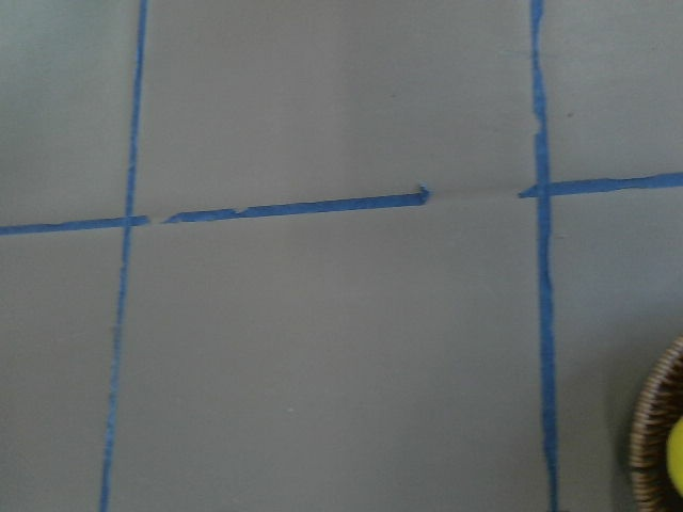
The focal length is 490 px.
Q1. What's the distance from my viewpoint to the point at (384, 226) in cm? Leave out the unit.
A1. 41.8

Q2. Tell me: the point at (244, 162) or the point at (446, 461), which is nearer the camera?
A2. point at (446, 461)

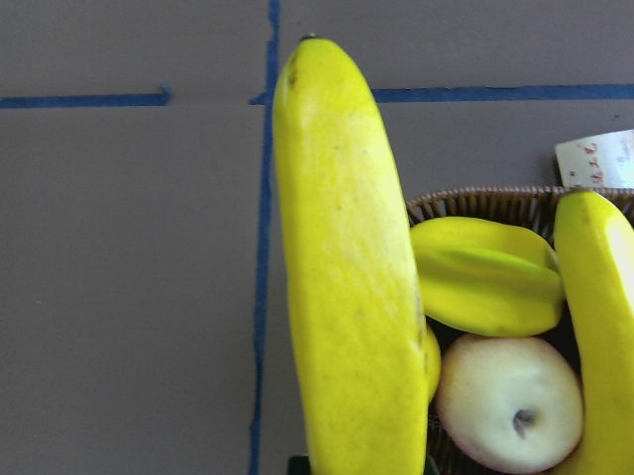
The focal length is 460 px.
Q3. What's the distance from my viewpoint to the point at (209, 192) in cm? Leave out the unit.
A3. 37.0

Q4. Tell me: the point at (513, 26) or the point at (414, 236), which is nearer the camera?
A4. point at (414, 236)

